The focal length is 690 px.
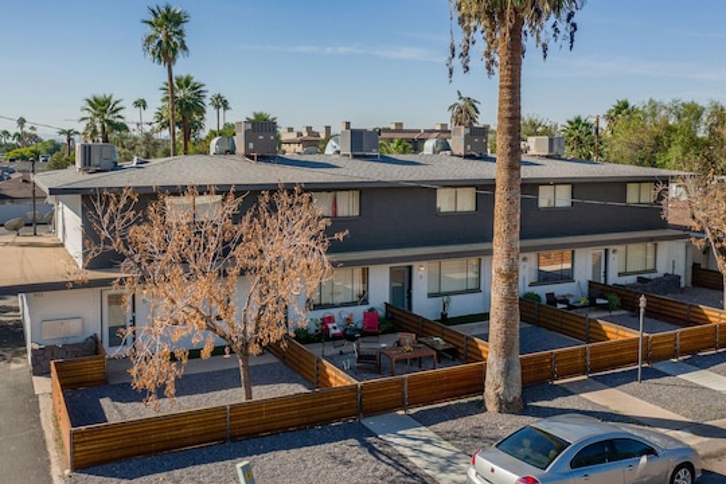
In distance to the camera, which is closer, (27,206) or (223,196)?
(223,196)

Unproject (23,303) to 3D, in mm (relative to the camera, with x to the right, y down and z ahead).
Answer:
(-12012, 2172, 24581)

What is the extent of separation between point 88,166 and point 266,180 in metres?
6.74

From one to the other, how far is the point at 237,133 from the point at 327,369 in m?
14.2

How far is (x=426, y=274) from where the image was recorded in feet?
88.8

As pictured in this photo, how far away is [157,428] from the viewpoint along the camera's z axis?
574 inches

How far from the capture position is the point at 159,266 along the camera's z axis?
595 inches

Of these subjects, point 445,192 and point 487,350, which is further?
point 445,192

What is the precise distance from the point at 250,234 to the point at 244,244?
28 centimetres

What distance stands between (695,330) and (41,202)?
2179 inches

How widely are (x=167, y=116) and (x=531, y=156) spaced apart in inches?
1367

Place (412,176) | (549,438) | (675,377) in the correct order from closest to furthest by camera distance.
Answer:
1. (549,438)
2. (675,377)
3. (412,176)

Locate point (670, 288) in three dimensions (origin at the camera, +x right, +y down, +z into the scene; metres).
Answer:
(14.46, 2.18, 32.03)

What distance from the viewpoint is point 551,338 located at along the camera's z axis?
80.5 ft

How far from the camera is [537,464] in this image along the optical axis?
11648 mm

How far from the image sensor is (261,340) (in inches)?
703

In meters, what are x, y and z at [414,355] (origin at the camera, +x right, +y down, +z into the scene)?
(1.54, 3.38, 20.37)

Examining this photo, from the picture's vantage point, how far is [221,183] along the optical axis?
2226cm

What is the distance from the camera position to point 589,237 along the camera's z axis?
30582 mm

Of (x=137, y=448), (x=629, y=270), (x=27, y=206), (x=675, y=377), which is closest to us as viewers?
(x=137, y=448)

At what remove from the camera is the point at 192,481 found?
1342cm

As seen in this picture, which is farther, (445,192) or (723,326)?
(445,192)

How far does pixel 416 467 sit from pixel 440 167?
1742cm
